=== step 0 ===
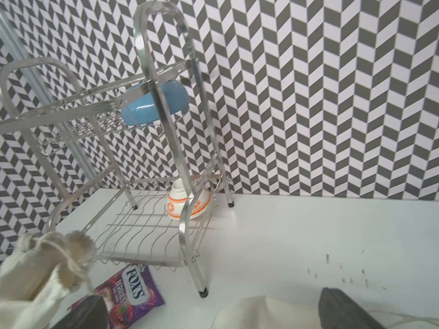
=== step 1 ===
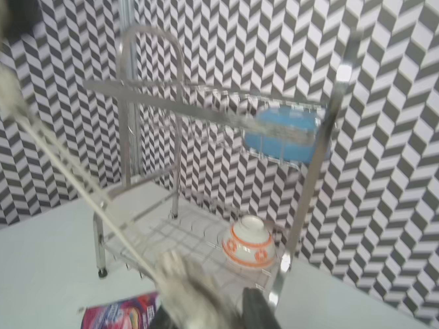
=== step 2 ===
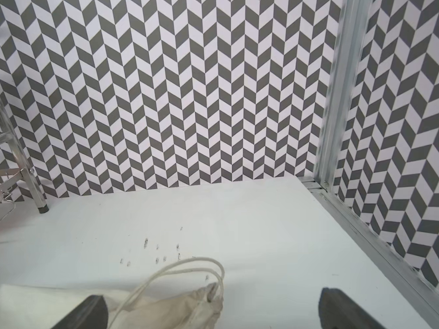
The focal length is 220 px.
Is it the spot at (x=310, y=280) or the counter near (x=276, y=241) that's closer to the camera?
spot at (x=310, y=280)
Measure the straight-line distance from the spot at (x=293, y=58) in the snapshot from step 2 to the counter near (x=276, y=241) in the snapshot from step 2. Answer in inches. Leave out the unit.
13
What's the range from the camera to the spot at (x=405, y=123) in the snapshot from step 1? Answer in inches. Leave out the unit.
16
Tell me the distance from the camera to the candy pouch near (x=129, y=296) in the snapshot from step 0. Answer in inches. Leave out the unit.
15
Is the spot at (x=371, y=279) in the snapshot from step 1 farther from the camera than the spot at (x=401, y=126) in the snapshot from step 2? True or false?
true
